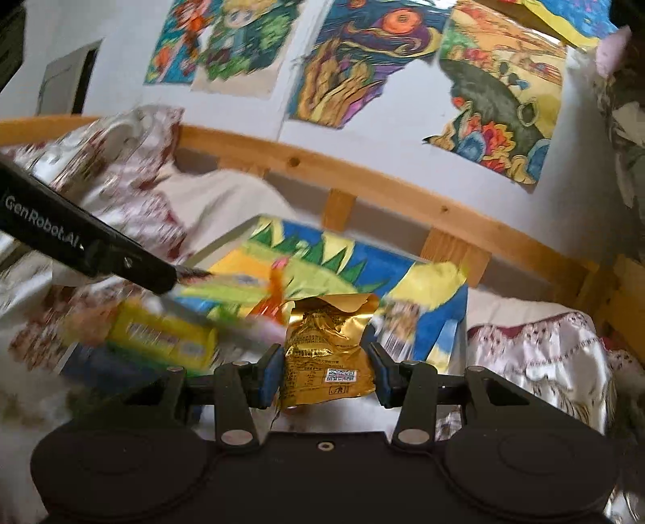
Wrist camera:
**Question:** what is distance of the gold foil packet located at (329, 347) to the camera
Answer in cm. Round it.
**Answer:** 14cm

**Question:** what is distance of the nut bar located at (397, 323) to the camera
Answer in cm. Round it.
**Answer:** 33cm

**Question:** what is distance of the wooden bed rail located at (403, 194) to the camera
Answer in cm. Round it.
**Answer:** 49cm

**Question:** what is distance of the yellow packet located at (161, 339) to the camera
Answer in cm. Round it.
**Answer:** 25cm

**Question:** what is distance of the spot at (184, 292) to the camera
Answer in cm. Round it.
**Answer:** 36cm

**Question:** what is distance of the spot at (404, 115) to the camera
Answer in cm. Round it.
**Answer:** 51cm

